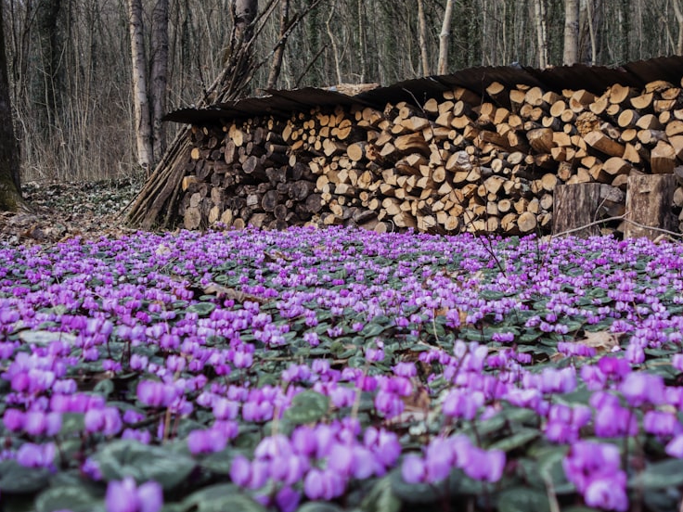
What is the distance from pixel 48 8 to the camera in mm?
19824

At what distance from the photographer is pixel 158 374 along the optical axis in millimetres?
1854

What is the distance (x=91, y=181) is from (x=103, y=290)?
46.1 feet

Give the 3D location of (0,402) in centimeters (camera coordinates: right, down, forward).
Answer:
(-83, 36, 152)

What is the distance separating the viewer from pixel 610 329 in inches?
103

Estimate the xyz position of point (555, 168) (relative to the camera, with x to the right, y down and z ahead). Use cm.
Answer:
(241, -99, 675)

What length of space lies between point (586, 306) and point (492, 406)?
6.84 feet

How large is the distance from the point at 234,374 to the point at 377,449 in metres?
1.18

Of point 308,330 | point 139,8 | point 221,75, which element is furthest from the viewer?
point 139,8

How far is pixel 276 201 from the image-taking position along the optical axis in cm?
873

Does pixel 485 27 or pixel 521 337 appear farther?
pixel 485 27

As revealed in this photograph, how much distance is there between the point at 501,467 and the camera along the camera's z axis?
82 cm

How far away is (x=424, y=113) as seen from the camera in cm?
723

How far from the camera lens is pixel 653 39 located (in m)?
25.3

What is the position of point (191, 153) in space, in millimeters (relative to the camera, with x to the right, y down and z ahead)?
(-2333, -1600, 9670)

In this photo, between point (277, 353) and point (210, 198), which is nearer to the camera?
point (277, 353)

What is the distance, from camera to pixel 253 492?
0.85 m

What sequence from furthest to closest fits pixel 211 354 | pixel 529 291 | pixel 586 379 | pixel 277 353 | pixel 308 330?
pixel 529 291 → pixel 308 330 → pixel 277 353 → pixel 211 354 → pixel 586 379

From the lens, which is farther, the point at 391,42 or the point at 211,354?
the point at 391,42

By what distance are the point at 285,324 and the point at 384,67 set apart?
21.0 meters

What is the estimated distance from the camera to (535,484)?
88 cm

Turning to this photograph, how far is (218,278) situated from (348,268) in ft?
2.96

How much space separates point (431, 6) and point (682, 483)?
20.7 meters
